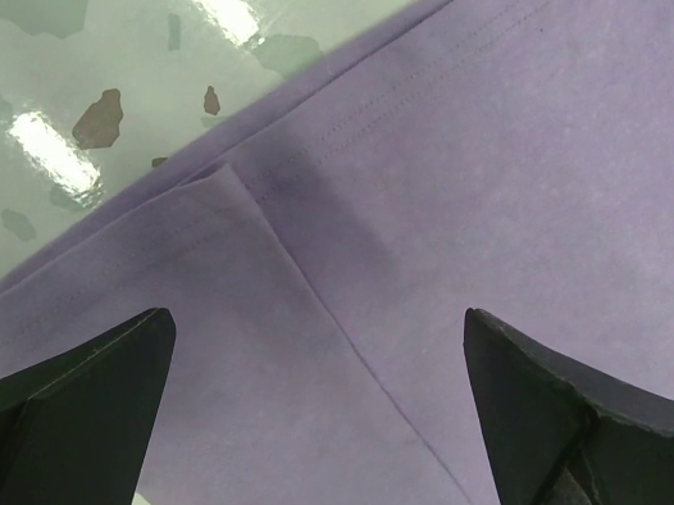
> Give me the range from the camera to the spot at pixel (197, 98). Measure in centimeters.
15.7 cm
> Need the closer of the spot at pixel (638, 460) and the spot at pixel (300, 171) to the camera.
The spot at pixel (638, 460)
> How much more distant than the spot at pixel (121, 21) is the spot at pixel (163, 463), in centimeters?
4.5 cm
